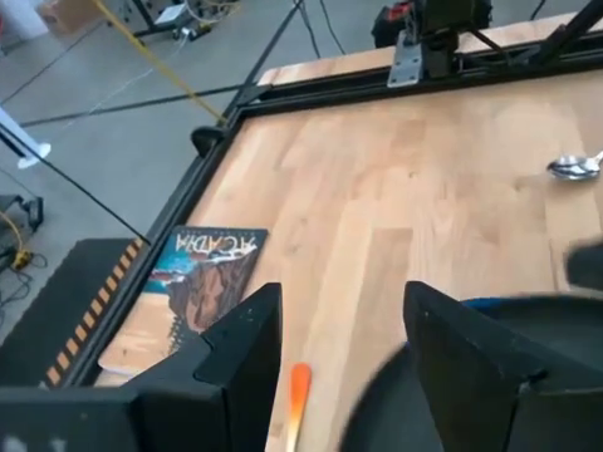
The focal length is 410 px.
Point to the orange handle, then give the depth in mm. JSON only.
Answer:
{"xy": [298, 396], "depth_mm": 394}

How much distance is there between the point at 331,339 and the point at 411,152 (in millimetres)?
295

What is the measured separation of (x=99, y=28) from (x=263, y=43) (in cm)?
334.8

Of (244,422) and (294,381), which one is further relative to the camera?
(294,381)

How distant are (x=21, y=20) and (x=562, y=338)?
7.392 meters

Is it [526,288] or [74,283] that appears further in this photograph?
[74,283]

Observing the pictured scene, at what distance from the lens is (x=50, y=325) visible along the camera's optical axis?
2.039 meters

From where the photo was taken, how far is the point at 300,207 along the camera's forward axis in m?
0.577

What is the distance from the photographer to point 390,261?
46.3 cm

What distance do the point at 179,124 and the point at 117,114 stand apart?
87.5 centimetres

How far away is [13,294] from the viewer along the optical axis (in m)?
2.338

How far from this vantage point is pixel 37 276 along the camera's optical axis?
236.8 centimetres

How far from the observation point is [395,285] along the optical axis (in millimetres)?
440

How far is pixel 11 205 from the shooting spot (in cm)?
291.3

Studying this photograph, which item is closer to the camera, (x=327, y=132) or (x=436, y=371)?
(x=436, y=371)

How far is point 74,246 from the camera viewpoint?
2.430 metres

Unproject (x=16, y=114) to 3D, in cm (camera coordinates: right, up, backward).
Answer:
(-301.7, 117.9, -436.6)

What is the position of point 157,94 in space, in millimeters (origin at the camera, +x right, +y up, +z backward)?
(-1190, 1088, -3402)
